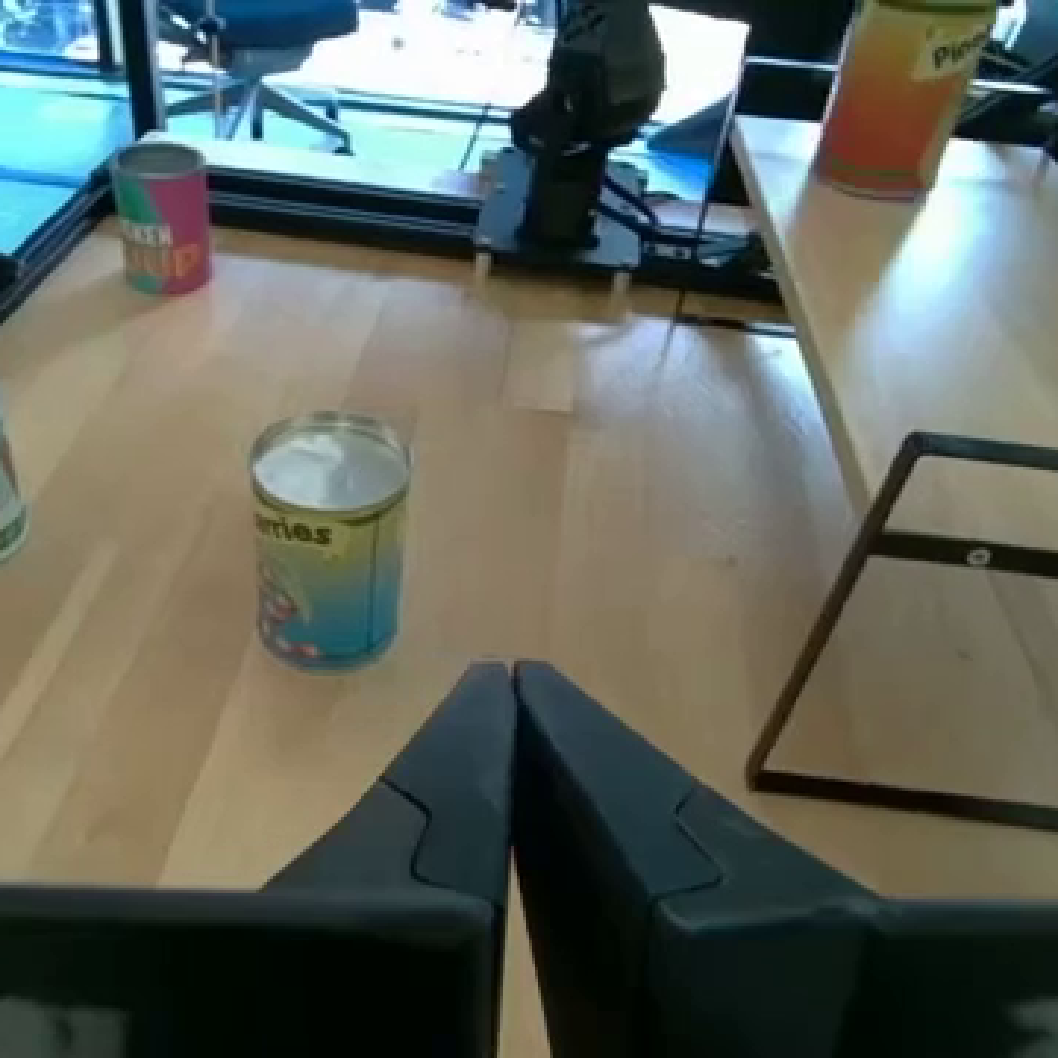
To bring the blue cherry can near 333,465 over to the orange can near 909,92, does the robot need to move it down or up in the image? up
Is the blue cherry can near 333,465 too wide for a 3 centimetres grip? yes
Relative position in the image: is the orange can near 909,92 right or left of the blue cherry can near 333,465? right
